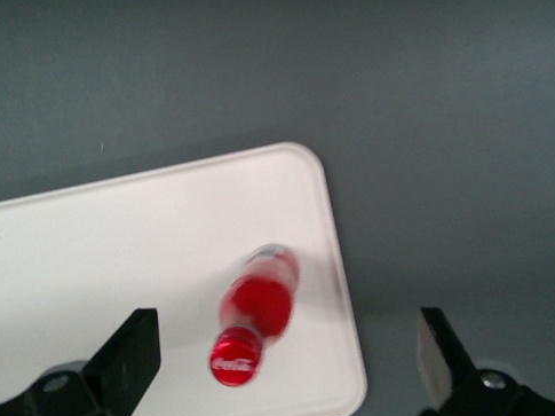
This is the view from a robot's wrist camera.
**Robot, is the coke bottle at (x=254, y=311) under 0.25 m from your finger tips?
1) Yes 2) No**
1

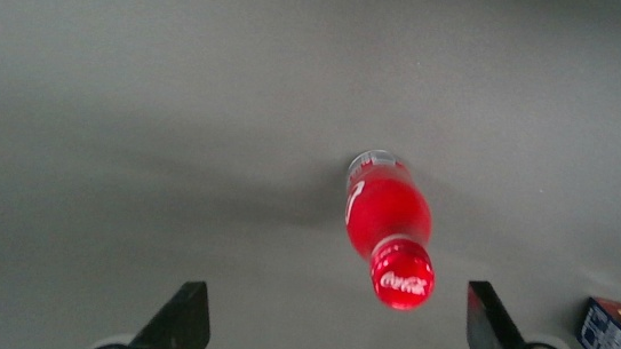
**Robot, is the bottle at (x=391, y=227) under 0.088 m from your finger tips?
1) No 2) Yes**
2

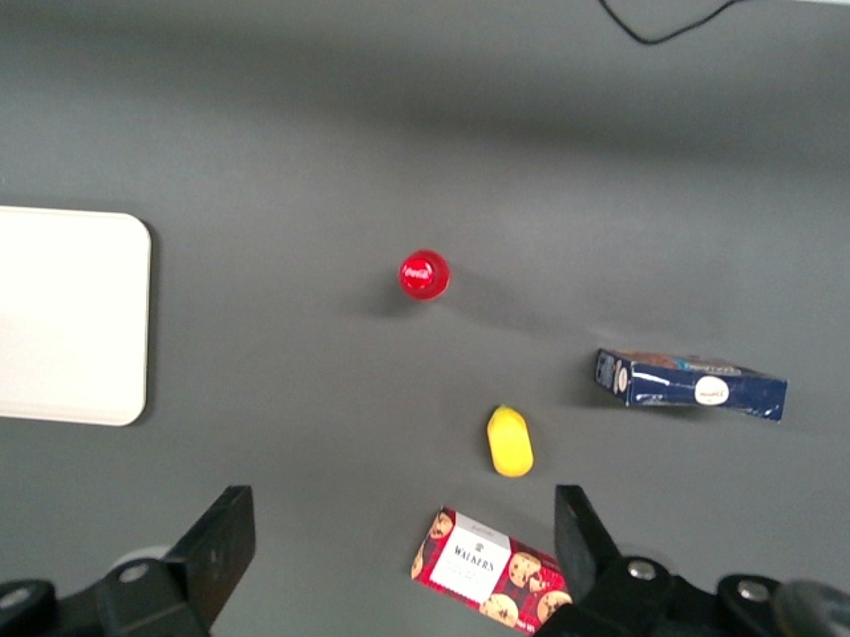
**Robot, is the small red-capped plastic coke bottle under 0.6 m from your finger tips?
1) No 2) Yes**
2

